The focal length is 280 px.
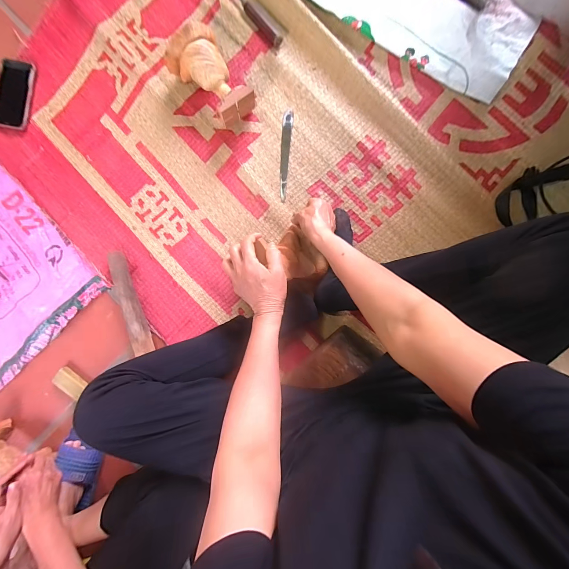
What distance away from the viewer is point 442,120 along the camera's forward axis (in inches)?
23.34

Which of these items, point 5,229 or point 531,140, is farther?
point 5,229

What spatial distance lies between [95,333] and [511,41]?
1.061 m

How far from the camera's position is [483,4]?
0.558 meters

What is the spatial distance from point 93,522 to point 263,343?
0.516 metres

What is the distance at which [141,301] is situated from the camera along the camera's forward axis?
650mm

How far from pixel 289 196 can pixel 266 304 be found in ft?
0.967

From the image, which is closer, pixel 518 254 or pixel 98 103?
pixel 518 254

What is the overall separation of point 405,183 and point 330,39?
323mm

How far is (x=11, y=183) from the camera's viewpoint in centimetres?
63.7

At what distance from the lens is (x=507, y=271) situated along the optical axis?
0.368 meters

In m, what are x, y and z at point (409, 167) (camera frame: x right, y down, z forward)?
(0.266, -0.250, 0.603)

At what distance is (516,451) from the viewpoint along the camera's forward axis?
191 millimetres

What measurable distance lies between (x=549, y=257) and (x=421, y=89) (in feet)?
1.463

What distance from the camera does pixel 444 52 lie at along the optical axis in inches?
21.44

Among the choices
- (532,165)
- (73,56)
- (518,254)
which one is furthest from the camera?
(73,56)

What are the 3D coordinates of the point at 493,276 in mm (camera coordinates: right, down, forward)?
(278, -10, 376)

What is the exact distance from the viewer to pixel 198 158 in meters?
0.626

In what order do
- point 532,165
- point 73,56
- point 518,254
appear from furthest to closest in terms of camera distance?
1. point 73,56
2. point 532,165
3. point 518,254

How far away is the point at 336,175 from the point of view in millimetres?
616

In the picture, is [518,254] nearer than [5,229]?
Yes

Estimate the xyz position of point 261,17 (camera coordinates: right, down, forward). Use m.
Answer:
(-0.047, -0.549, 0.581)

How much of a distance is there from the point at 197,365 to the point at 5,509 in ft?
1.410
